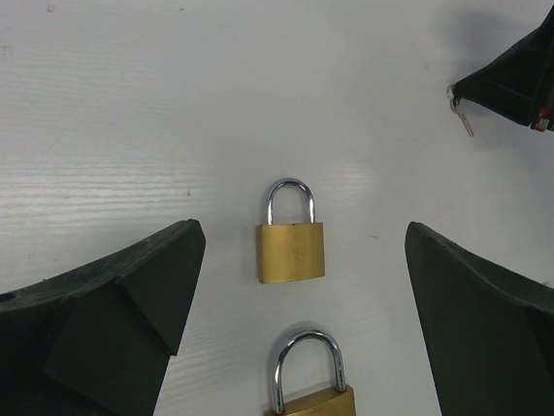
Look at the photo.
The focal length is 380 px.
(1) After turning the image 90 degrees clockwise, is the small key at (466, 121) below or above the smaller padlock at (291, 246)?
(a) above
(b) below
Solution: (b)
(2) Seen from the camera, does reaching the small key at (466, 121) from its left put the hand between the smaller padlock at (291, 246) and the small key at (466, 121)?
(a) no
(b) yes
Solution: (b)
(3) With scissors working up from the picture's bottom, which of the small key at (466, 121) or the smaller padlock at (291, 246) do they reach first?
(a) the small key
(b) the smaller padlock
Solution: (b)
